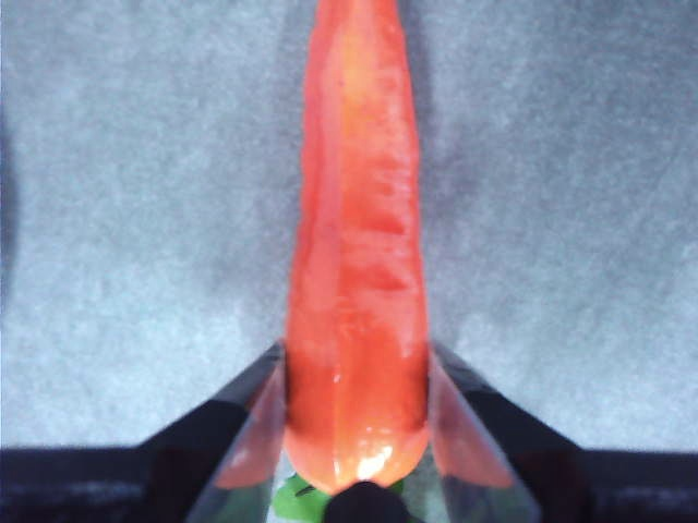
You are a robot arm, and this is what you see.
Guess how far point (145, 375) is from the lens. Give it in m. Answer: approx. 0.155 metres
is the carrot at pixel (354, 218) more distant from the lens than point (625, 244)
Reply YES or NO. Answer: NO
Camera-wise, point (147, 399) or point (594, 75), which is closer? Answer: point (594, 75)
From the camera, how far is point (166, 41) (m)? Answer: approx. 0.136 metres
